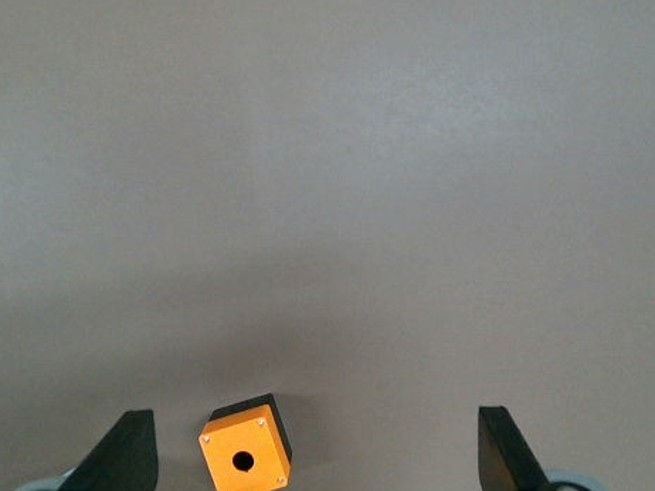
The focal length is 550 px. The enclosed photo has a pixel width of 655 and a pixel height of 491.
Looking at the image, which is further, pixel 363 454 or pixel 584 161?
pixel 363 454

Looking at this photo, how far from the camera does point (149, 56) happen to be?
1.911 ft

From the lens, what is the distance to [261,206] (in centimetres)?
60.1

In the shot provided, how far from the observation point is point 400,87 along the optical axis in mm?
578

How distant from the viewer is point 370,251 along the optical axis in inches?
23.79

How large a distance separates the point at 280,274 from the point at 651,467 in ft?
1.590

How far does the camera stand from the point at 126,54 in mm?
583

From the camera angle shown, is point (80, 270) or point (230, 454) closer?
point (230, 454)

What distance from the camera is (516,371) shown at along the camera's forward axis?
0.618 meters

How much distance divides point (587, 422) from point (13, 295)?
0.662 m

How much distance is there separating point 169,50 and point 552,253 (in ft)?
1.544

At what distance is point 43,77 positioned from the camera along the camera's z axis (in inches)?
23.19

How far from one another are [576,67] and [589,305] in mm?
263

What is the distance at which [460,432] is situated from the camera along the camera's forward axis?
63.1cm

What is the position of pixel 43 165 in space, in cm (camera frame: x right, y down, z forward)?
(-30.7, -8.7, 60.2)

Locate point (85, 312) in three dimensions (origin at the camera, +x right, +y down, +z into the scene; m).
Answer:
(-0.267, 0.074, 0.623)

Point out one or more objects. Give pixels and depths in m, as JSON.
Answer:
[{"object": "orange box", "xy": [245, 459], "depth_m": 0.583}]
